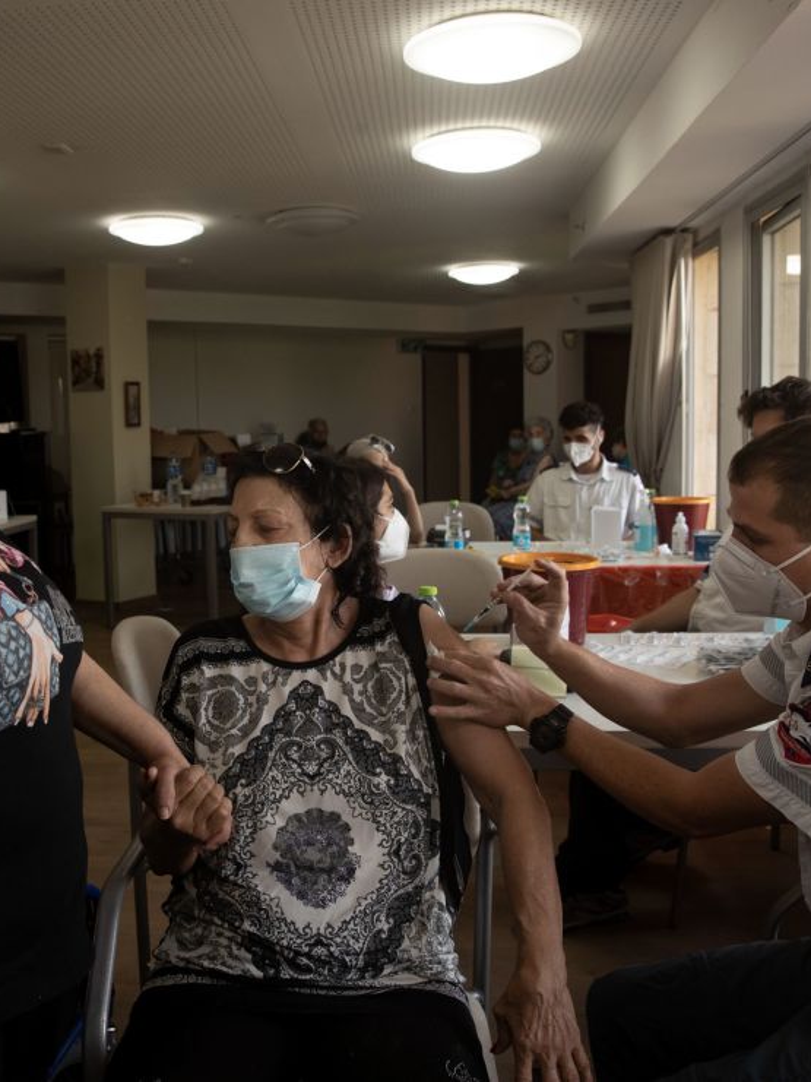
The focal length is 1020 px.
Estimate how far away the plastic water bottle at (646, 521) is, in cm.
421.1
